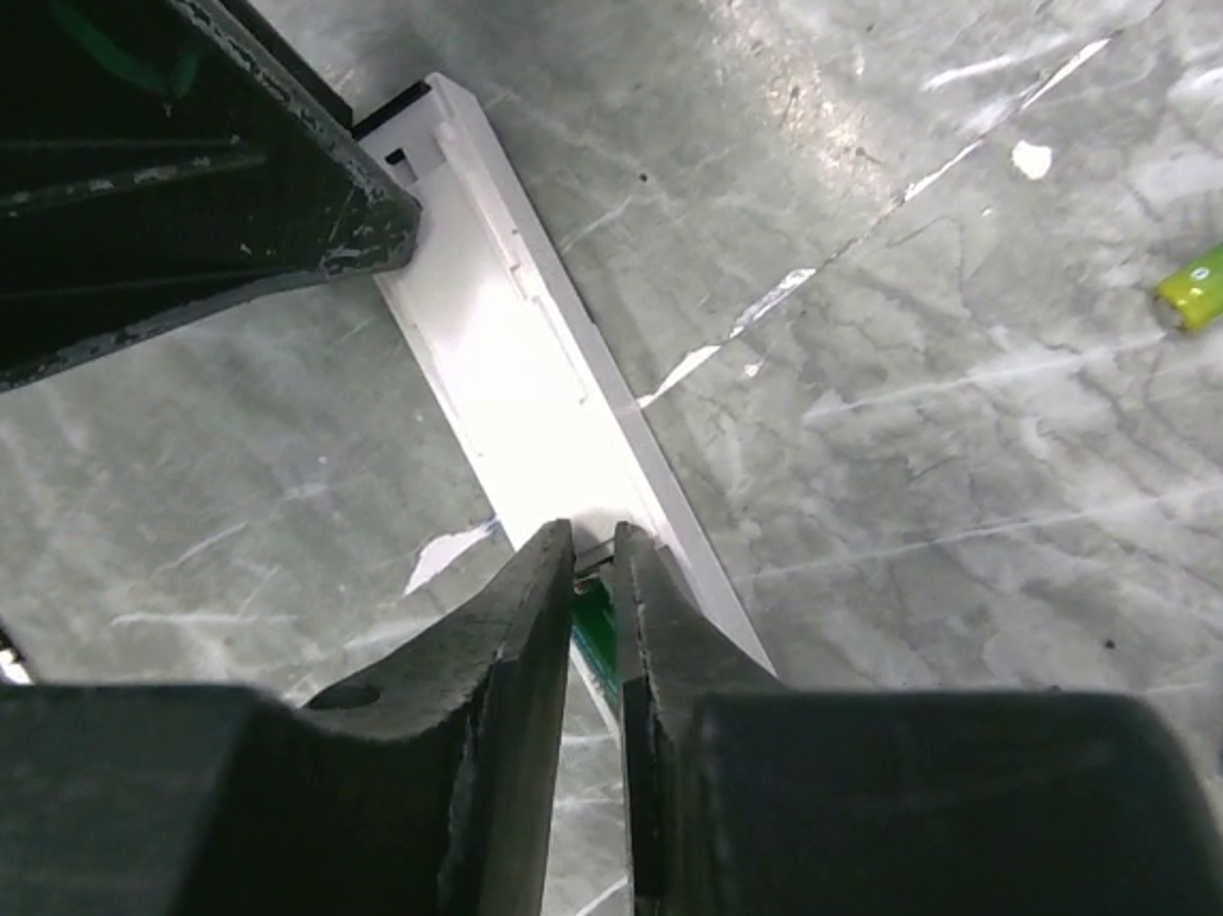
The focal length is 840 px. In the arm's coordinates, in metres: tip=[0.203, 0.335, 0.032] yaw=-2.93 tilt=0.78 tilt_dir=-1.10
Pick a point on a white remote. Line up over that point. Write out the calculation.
White remote: at (526, 342)
Where the gripper would land: (597, 542)
Gap right in the image ≈ -0.014 m
Gap up in the image ≈ 0.036 m
Image right, in the arm's axes = (cos(yaw), sin(yaw)) = (cos(-2.93), sin(-2.93)) = (-0.978, -0.210)
Image up, in the arm's axes = (-sin(yaw), cos(yaw)) = (0.210, -0.978)
Move = gap right · image right + gap up · image up = -0.014 · (-0.978, -0.210) + 0.036 · (0.210, -0.978) = (0.021, -0.032) m
Target = tip + move = (0.203, 0.335) + (0.021, -0.032) = (0.224, 0.303) m
Length of the move = √(0.021² + (-0.032)²) = 0.038 m
Lined up before moving (within 0.02 m)? 0.038 ≥ 0.02, so no
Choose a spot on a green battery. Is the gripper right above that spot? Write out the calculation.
Green battery: at (592, 641)
Where the gripper would land: (597, 542)
Gap right in the image ≈ -0.001 m
Gap up in the image ≈ -0.019 m
Image right, in the arm's axes = (cos(yaw), sin(yaw)) = (cos(-2.93), sin(-2.93)) = (-0.978, -0.210)
Image up, in the arm's axes = (-sin(yaw), cos(yaw)) = (0.210, -0.978)
Move = gap right · image right + gap up · image up = -0.001 · (-0.978, -0.210) + (-0.019) · (0.210, -0.978) = (-0.003, 0.019) m
Target = tip + move = (0.203, 0.335) + (-0.003, 0.019) = (0.200, 0.354) m
Length of the move = √((-0.003)² + 0.019²) = 0.019 m
Lined up (within 0.02 m)? 0.019 < 0.02, so yes
